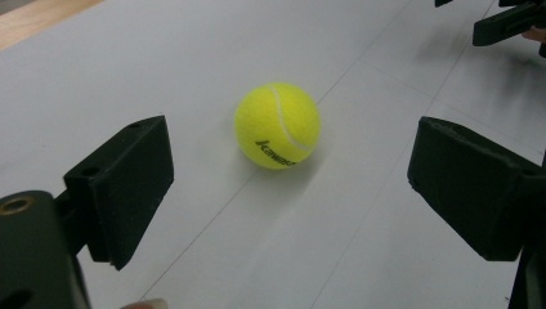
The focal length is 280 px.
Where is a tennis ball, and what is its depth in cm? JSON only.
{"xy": [277, 117], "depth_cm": 19.1}
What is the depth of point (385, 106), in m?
0.287
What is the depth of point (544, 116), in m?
0.296
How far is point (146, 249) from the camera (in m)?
0.197
